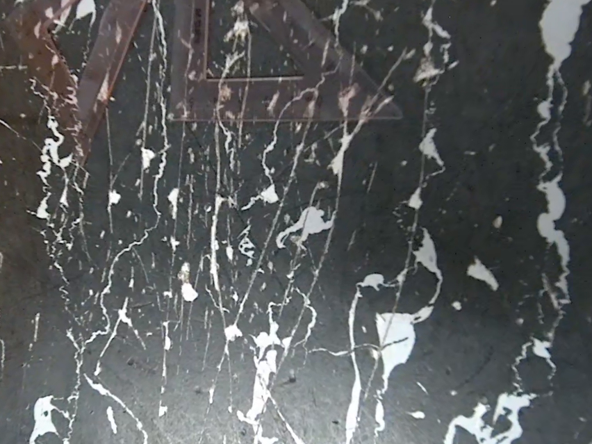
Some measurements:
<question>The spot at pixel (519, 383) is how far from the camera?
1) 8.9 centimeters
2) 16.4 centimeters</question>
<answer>2</answer>
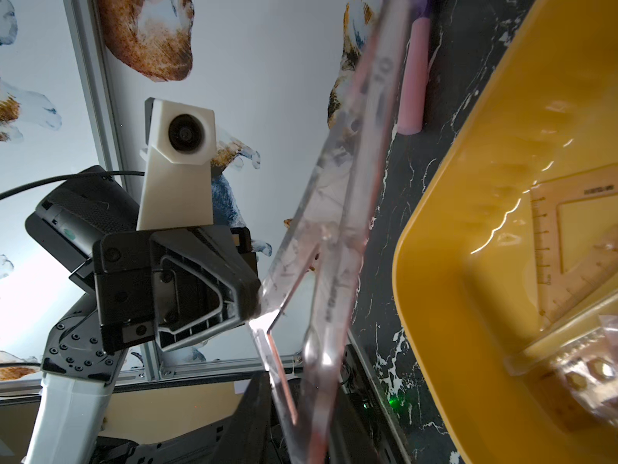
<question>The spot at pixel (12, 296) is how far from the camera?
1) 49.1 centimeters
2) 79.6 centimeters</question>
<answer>1</answer>
